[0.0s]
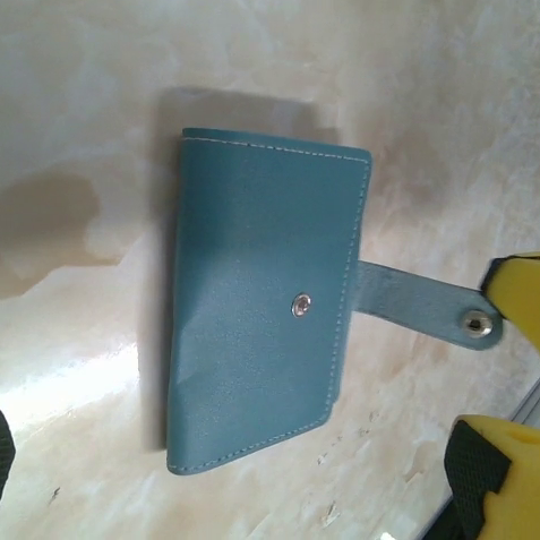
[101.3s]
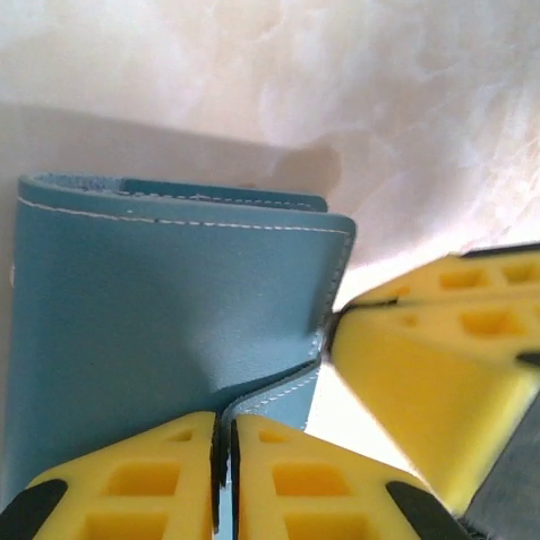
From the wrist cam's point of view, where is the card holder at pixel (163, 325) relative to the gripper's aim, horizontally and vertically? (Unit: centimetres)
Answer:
You'd go 1.1 cm to the left and 2.9 cm up.
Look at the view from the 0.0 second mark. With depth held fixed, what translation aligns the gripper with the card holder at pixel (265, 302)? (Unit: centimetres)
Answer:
Roughly 1.2 cm to the right and 0.2 cm up.
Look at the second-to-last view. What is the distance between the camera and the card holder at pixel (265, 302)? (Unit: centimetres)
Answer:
About 14.0 cm.
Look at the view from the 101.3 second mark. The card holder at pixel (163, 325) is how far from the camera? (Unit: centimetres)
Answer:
I'd say 7.9 cm.
